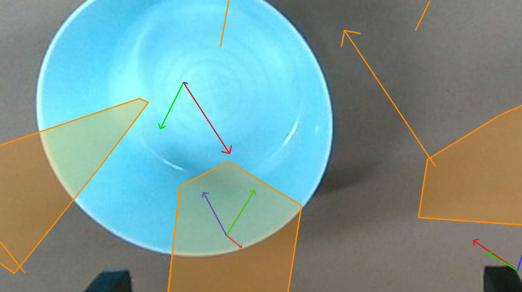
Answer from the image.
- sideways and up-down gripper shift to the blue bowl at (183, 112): 6.8 centimetres to the left; 2.2 centimetres up.
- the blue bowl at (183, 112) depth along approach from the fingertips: 12.9 centimetres.
